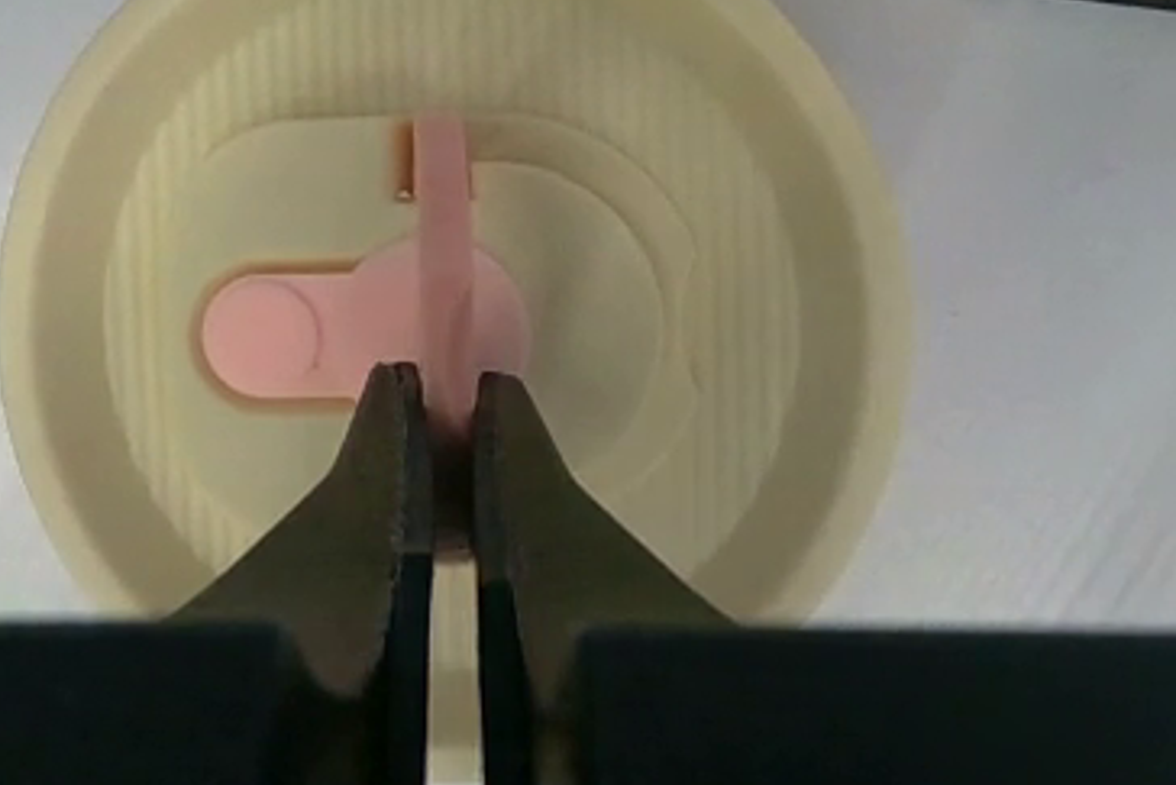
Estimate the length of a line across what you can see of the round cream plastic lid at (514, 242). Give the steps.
Actual size ≈ 11.3 cm
Edge pixels: (5, 240), (900, 245)
Apparent size = sqrt((900 - 5)^2 + (245 - 240)^2) = 895 px
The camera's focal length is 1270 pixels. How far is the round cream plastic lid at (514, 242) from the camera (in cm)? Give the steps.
Depth = focal length * actual size / apparent size = 1270 * 11.3 / 895 = 16.0 cm
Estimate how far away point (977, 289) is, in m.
0.22
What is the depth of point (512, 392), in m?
0.14
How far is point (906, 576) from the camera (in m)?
0.22
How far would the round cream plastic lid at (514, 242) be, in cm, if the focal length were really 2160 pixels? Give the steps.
Depth = focal length * actual size / apparent size = 2160 * 11.3 / 895 = 27.3 cm
